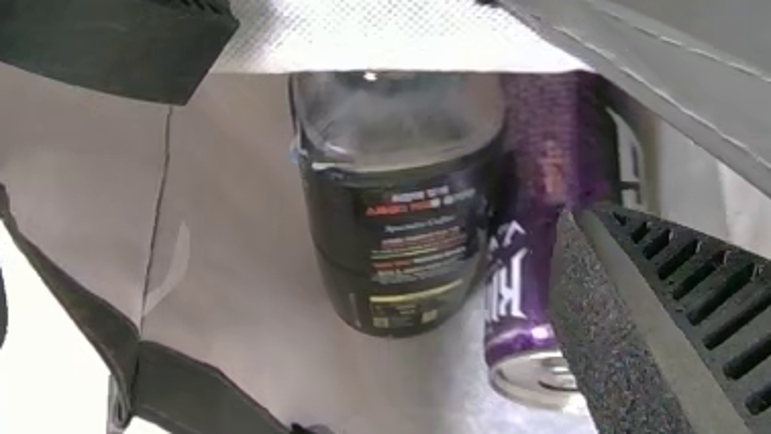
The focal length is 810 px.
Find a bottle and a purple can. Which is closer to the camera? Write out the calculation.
Bottle: at (400, 149), depth ≈ 24.0 cm
Purple can: at (563, 153), depth ≈ 28.1 cm
Comparison: 24.0 < 28.1
Closer: bottle
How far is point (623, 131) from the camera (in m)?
0.307
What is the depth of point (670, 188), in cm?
32.2
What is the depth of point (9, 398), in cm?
40.3
